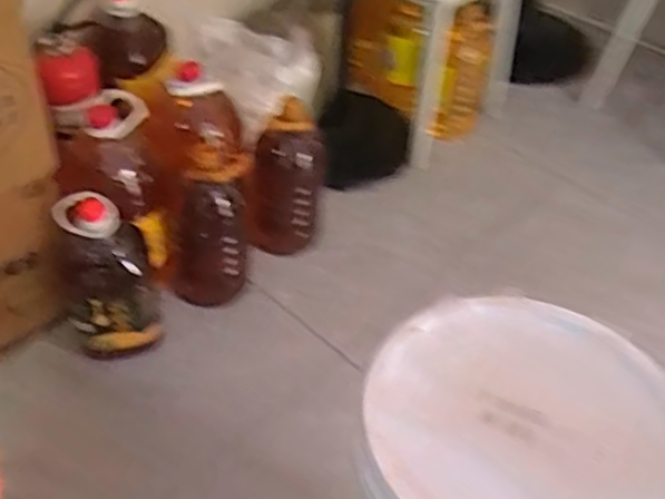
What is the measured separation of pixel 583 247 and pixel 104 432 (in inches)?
44.63

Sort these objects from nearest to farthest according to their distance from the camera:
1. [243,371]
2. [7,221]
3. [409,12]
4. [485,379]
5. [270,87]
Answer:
[485,379], [7,221], [243,371], [270,87], [409,12]

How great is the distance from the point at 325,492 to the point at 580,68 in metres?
1.837

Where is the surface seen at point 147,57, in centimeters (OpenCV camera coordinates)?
(-38.0, -39.5, 147.6)

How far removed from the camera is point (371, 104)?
2064 millimetres

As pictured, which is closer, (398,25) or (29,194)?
(29,194)

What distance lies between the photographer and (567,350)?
700mm

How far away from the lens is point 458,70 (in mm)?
1918

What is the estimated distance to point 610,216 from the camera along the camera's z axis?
181.2 cm

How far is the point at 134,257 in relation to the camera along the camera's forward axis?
4.209ft

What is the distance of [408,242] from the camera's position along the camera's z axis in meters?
1.719

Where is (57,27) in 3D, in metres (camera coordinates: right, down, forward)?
(-0.536, -0.434, 1.392)

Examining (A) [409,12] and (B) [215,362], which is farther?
(A) [409,12]

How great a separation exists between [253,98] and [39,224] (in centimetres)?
61.6

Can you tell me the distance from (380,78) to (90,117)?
1026 mm

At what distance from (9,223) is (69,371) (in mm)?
317

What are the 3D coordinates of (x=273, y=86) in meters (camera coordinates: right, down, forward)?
(-0.140, -0.386, 1.717)

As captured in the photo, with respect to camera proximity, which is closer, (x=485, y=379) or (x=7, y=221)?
(x=485, y=379)

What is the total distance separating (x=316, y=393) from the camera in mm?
1394

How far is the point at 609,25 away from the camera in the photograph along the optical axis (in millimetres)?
2676

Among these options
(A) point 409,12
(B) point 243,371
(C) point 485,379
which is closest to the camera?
(C) point 485,379

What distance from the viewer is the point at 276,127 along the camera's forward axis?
143.1cm

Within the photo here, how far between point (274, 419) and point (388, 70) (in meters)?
1.124
